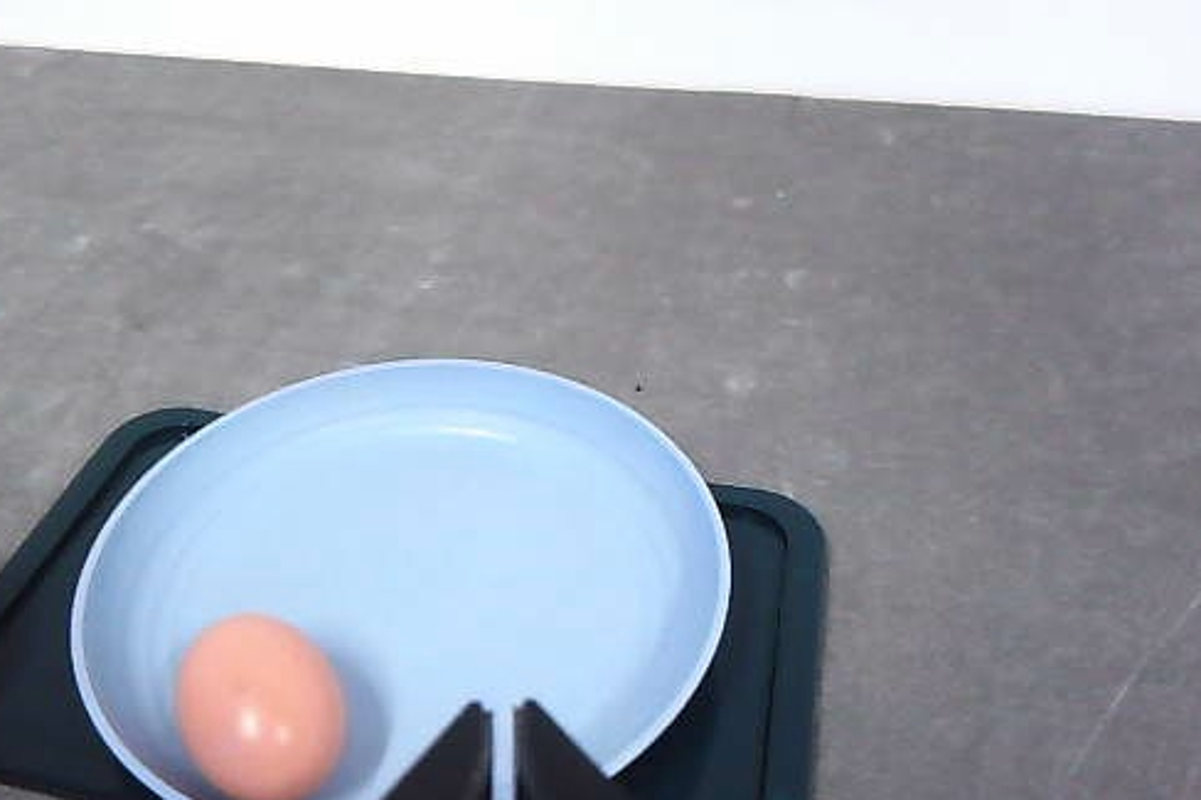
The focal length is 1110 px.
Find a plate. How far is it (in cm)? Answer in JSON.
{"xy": [486, 532], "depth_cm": 37.9}
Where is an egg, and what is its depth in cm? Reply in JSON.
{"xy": [262, 705], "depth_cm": 28.9}
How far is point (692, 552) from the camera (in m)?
0.347
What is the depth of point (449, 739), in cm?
11.2
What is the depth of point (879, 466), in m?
0.412
